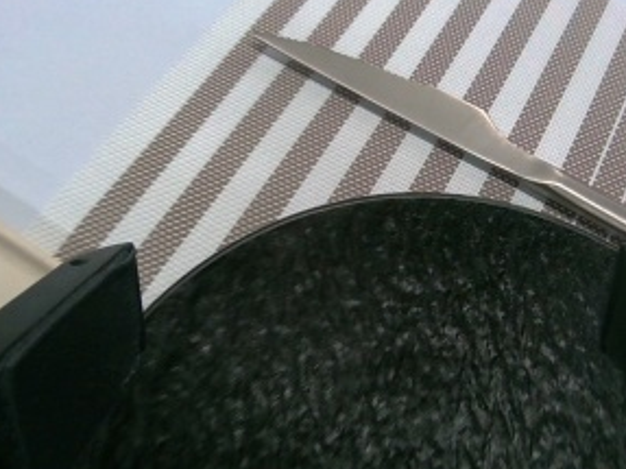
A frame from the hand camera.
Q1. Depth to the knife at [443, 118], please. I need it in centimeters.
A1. About 18.1 cm.

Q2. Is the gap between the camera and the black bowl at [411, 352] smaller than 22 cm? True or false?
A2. True.

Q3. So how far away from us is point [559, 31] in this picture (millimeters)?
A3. About 200 mm.

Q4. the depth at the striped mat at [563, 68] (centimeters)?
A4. About 19.3 cm.

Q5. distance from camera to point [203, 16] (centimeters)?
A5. About 20.0 cm.

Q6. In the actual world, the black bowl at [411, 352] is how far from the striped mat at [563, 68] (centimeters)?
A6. About 14.0 cm.

